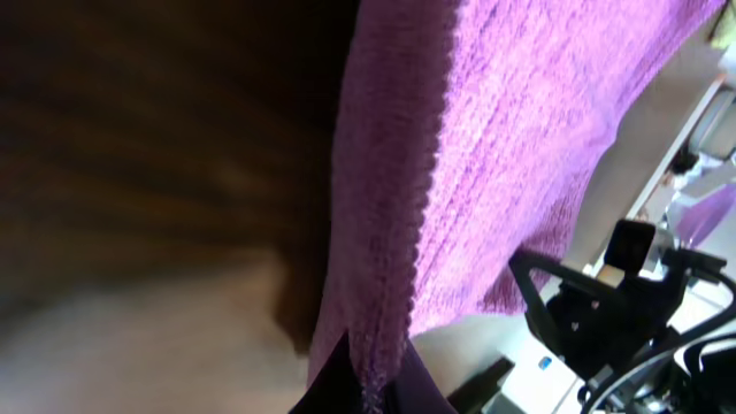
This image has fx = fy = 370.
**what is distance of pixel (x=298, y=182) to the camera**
9.4 centimeters

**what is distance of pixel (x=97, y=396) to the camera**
8.3 centimeters

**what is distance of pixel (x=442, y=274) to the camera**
18.6 centimeters

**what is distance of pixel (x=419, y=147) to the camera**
7.6 centimeters

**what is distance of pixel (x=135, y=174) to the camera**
6.6 centimeters

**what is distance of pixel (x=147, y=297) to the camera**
7.9 centimeters

